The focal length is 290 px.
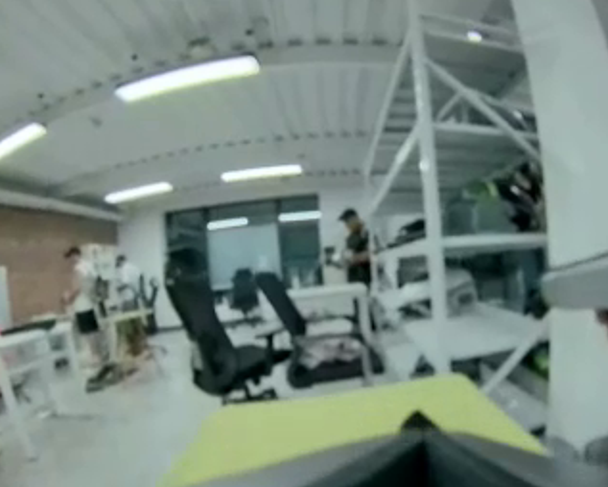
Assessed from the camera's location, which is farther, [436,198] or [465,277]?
[465,277]

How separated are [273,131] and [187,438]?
12.192ft

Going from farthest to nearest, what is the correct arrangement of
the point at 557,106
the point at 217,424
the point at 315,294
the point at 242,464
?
the point at 315,294 → the point at 557,106 → the point at 217,424 → the point at 242,464

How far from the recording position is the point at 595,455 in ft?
1.478

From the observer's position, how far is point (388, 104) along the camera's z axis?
5.059 feet

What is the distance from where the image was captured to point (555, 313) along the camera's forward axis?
724 mm

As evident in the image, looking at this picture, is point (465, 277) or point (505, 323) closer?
point (505, 323)

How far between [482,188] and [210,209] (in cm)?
555.6

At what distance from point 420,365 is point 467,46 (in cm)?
171.2

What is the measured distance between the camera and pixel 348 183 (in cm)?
565.4

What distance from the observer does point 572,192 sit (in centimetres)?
65.0

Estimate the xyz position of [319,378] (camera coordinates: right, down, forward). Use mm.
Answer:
(45, 664, 1365)

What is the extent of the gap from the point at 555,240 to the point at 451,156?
62.8 cm

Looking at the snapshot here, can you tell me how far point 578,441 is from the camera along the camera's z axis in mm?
542

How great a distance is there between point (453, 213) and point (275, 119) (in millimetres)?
3273

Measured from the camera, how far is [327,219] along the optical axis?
5.664m

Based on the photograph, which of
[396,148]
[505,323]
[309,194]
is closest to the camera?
[505,323]

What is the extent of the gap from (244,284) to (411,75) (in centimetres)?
483.7

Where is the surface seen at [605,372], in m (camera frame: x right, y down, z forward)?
(0.941, 0.408, 0.524)

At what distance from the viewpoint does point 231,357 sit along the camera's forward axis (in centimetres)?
157.5

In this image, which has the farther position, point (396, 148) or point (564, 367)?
point (396, 148)

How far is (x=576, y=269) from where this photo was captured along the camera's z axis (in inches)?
4.18

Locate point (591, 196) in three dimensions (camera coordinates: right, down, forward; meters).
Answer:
(0.823, -0.186, 0.580)
